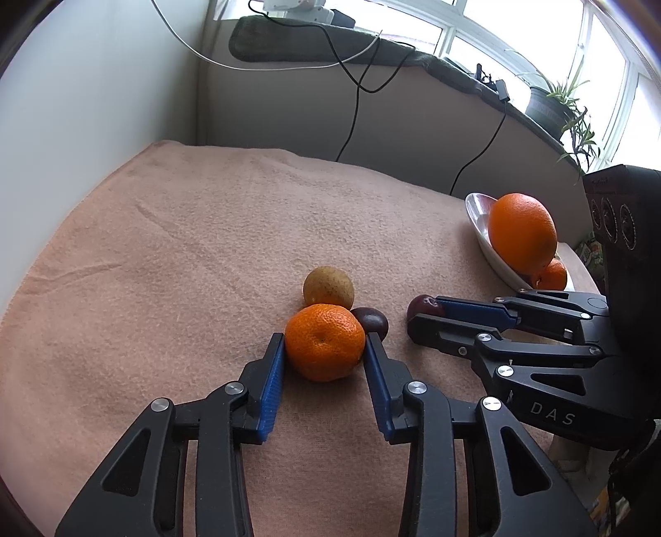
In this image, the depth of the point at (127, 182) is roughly 181 mm.
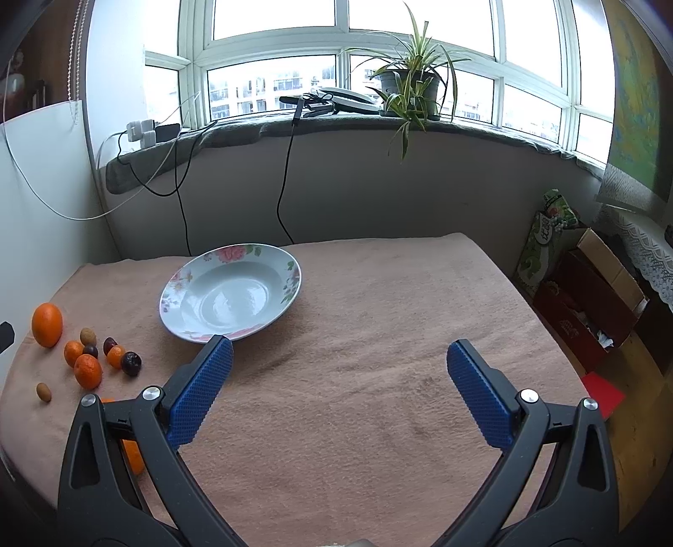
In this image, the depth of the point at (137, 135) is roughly 400 mm.
